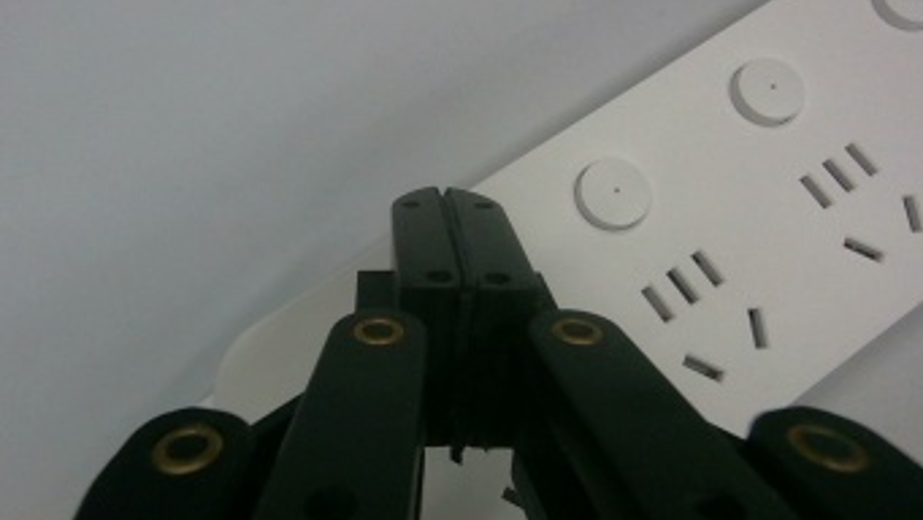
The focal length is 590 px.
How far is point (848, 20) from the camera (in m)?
0.129
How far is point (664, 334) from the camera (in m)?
0.112
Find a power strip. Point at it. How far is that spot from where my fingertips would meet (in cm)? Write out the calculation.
Where the fingertips would meet: at (453, 278), depth ≈ 11.2 cm
Power strip: at (761, 199), depth ≈ 11.9 cm
Ahead = object depth − fingertip depth = 11.9 − 11.2 = 0.7 cm
Right of the fingertips ≈ 6.4 cm
Down from the fingertips ≈ -1.6 cm
Distance = √(ahead² + right² + down²) = √(0.7² + 6.4² + (-1.6)²) = 6.6 cm
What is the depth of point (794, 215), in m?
0.118
